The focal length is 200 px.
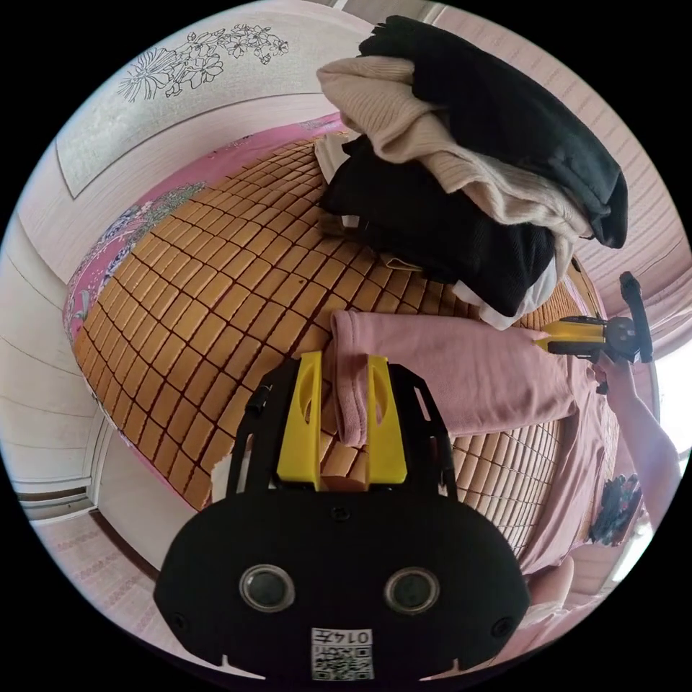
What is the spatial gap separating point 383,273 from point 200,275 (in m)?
0.19

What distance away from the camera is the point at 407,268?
212mm

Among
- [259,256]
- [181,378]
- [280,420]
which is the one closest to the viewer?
[280,420]

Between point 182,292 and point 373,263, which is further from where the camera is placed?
point 373,263

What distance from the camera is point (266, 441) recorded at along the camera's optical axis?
0.228 ft

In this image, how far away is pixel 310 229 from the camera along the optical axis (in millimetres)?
203

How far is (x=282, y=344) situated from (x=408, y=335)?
109 mm

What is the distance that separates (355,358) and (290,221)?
177 millimetres

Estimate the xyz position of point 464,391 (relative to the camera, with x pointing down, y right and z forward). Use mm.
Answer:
(36, 111, 176)

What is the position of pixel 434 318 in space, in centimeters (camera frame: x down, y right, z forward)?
(-3.6, 8.5, 19.3)

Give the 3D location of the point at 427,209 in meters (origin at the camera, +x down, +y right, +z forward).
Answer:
(-0.099, 0.053, 0.112)

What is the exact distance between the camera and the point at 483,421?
17.1 centimetres

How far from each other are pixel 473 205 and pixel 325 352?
0.505 feet

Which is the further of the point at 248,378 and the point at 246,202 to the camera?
the point at 246,202

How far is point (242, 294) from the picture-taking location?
16.4 cm

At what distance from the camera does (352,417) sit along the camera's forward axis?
0.459ft

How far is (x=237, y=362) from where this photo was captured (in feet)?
0.48

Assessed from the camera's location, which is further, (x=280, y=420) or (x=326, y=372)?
(x=326, y=372)

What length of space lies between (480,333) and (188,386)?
0.952ft

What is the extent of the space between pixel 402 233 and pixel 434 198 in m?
0.04

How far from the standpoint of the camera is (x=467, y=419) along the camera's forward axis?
168 millimetres

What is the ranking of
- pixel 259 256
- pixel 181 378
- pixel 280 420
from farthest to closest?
pixel 259 256 > pixel 181 378 > pixel 280 420

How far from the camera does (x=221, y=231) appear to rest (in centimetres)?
17.8
